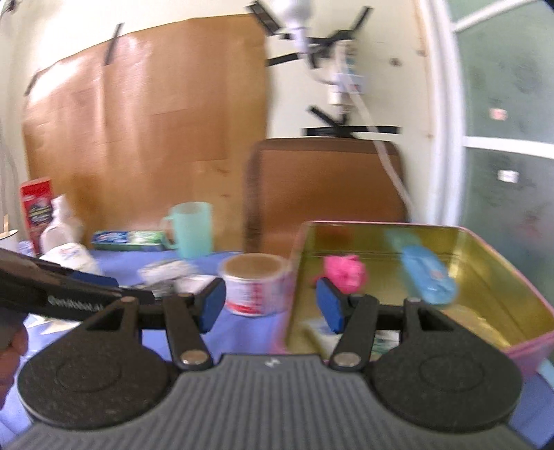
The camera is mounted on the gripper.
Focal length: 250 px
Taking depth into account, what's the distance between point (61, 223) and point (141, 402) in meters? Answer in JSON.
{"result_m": 0.60}
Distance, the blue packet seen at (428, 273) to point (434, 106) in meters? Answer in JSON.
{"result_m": 0.44}
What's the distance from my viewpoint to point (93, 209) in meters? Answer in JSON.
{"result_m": 0.58}
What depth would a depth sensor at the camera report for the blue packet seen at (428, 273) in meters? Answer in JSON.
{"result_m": 0.31}
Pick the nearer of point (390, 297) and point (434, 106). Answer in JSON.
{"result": "point (390, 297)"}
